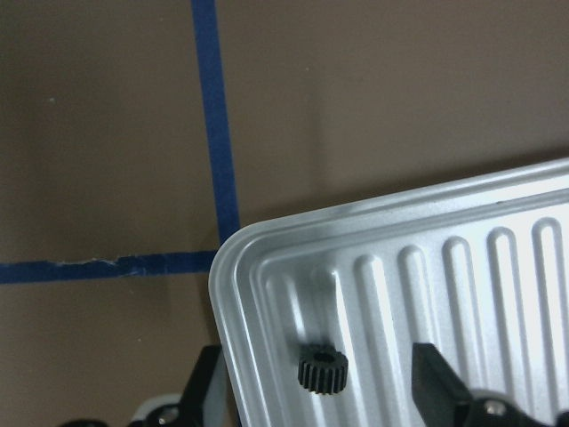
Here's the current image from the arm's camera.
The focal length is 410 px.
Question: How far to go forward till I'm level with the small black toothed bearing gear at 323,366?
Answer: roughly 14 millimeters

